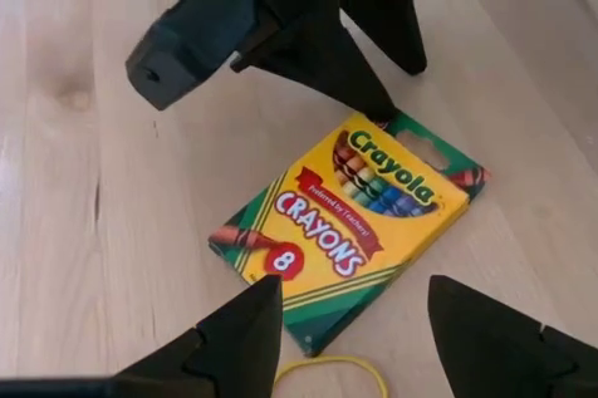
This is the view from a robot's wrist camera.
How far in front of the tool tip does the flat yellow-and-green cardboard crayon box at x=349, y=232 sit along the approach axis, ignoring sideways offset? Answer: 7.3 centimetres
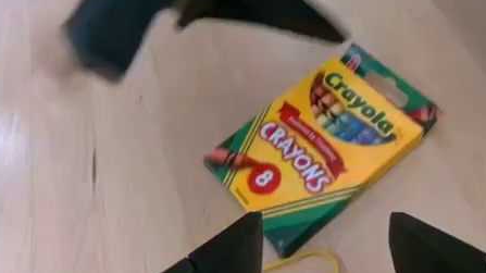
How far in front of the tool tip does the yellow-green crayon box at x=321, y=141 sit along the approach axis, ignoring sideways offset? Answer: 8.7 centimetres
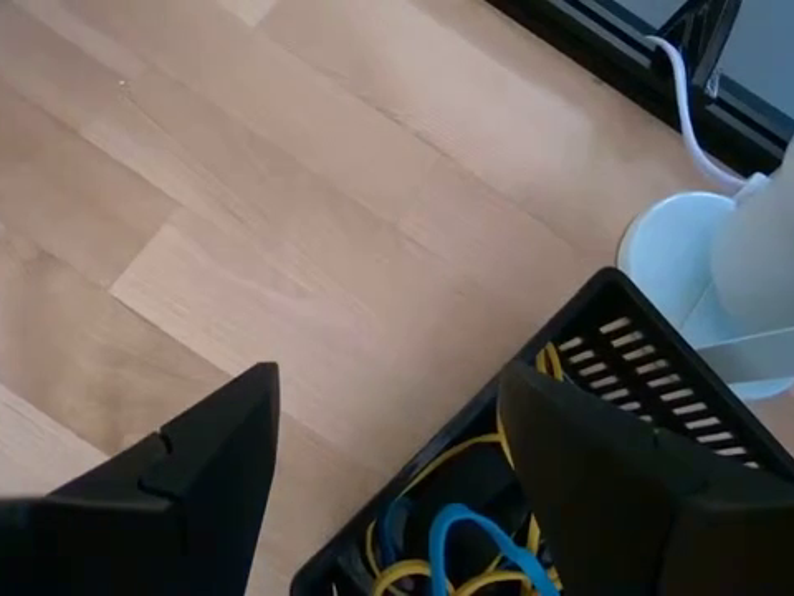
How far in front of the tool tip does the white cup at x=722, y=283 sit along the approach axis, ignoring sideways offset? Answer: 11.6 centimetres
